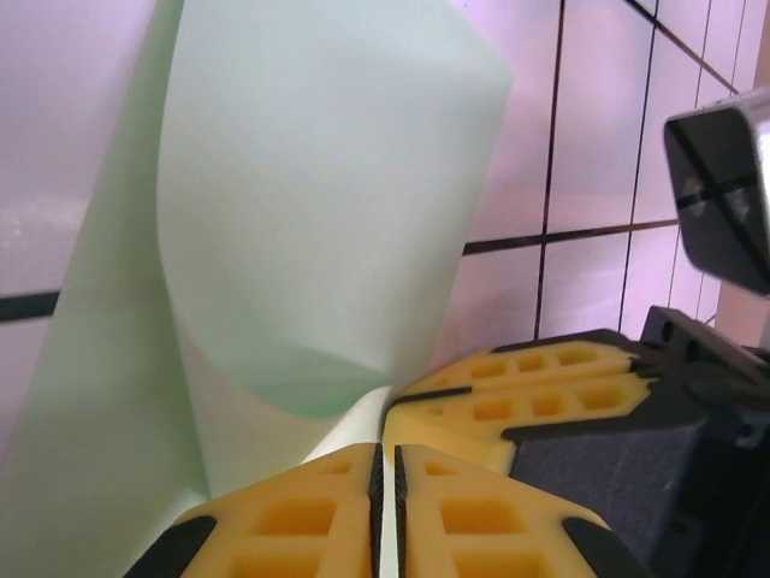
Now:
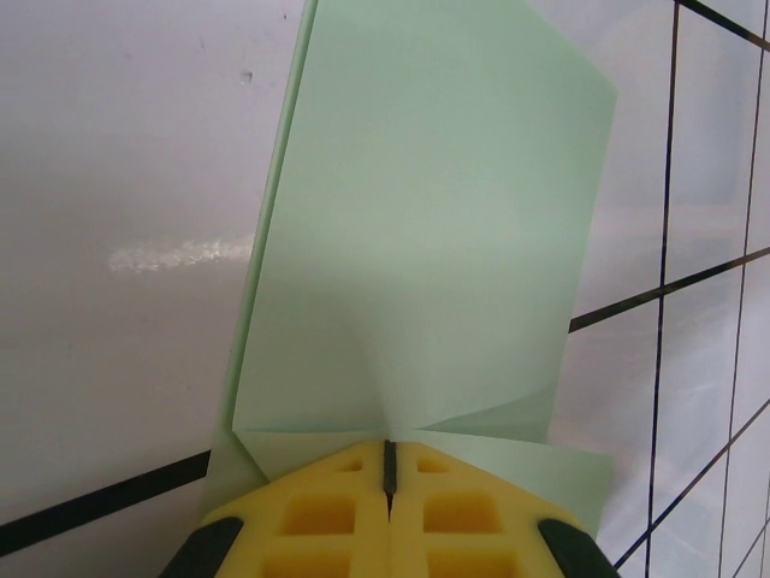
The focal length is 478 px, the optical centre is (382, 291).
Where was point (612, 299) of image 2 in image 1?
[490, 234]
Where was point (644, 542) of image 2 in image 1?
hidden
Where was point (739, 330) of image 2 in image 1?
[623, 295]
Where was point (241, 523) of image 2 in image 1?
on the gripper
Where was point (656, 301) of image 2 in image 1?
[538, 247]
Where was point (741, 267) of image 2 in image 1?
[627, 233]
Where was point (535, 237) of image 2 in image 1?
[404, 152]
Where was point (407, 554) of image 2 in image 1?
on the gripper
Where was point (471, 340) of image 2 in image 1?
[325, 241]
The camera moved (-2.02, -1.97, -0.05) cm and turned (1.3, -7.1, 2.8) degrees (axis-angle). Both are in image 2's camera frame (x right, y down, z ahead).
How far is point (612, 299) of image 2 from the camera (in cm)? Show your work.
Same point in image 1: (490, 234)
Lens distortion: small
With the camera's turn undone = (490, 234) rotated by (-1.3, 7.1, -2.8) degrees = (551, 236)
Shift in y = 236 - 299 = -63 px
Pixels from centre = 236 - 291 = -55 px
Depth = (focal length * move down - pixels from centre * move ahead) / shift = (478 * (-1.97) - (-55) * (-0.05)) / (-63) = (-941.66 - 2.75) / (-63) = -944.41 / (-63) = 15.0 cm
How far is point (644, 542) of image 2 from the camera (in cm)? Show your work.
Same point in image 1: hidden, so can't triangulate
Depth by eye: about 19.2 cm
